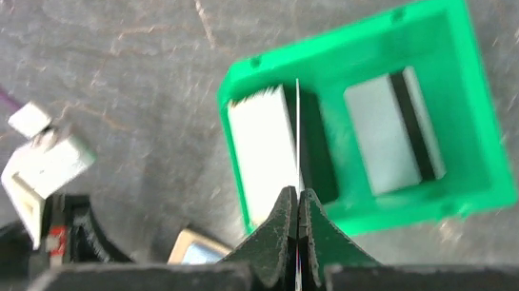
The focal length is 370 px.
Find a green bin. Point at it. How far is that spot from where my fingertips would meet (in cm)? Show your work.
Where the fingertips would meet: at (297, 196), depth ≈ 14.9 cm
Green bin: at (426, 36), depth ≈ 23.9 cm
Ahead = object depth − fingertip depth = 23.9 − 14.9 = 9.0 cm
Right of the fingertips ≈ 8.1 cm
Down from the fingertips ≈ -9.2 cm
Distance = √(ahead² + right² + down²) = √(9.0² + 8.1² + (-9.2)²) = 15.2 cm
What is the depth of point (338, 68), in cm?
26.8
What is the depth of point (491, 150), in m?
0.190
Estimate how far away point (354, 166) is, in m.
0.294
